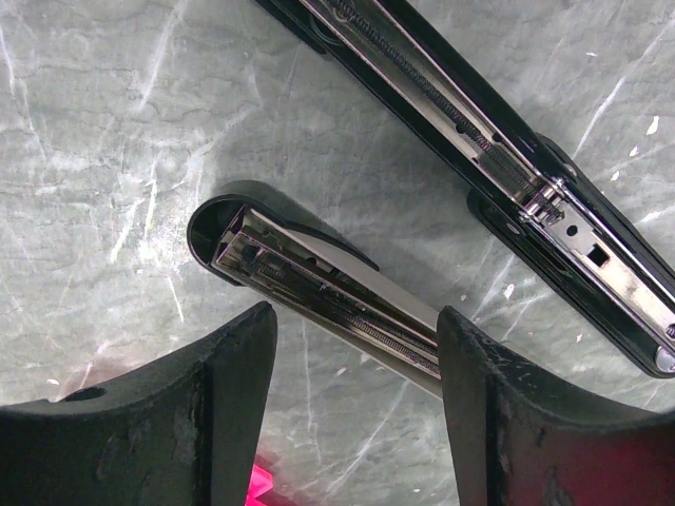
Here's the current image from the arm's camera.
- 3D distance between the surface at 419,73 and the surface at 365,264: 2.8 in.
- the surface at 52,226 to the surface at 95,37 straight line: 2.5 in.
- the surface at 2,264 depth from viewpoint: 6.5 in.
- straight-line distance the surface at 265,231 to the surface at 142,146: 1.8 in.
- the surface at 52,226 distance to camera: 6.3 in.
